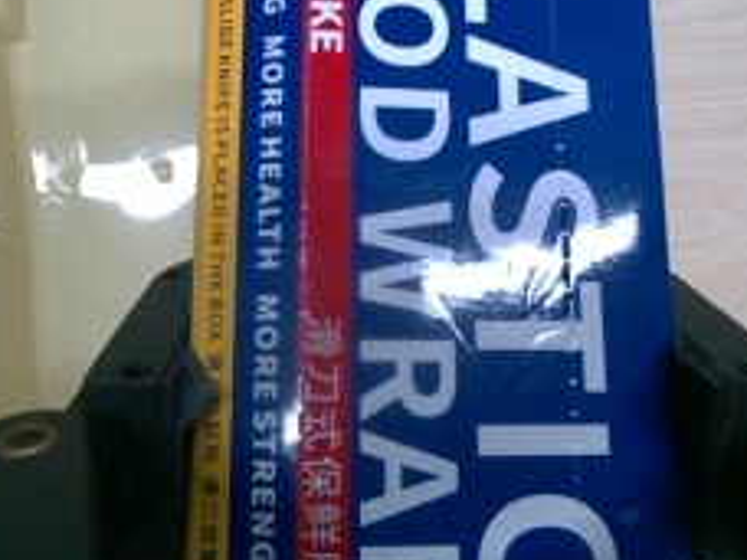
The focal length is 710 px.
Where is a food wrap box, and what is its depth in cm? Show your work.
Location: (437, 483)
Opposite edges: (198, 261), (666, 261)
Apparent span = 666 − 198 = 468 px
Actual span ≈ 5.5 cm
Depth = focal length × actual span ÷ apparent span = 710 × 5.5 ÷ 468 = 8.3 cm
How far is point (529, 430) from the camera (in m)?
0.079
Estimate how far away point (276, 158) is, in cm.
8.4
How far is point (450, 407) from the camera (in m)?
0.079
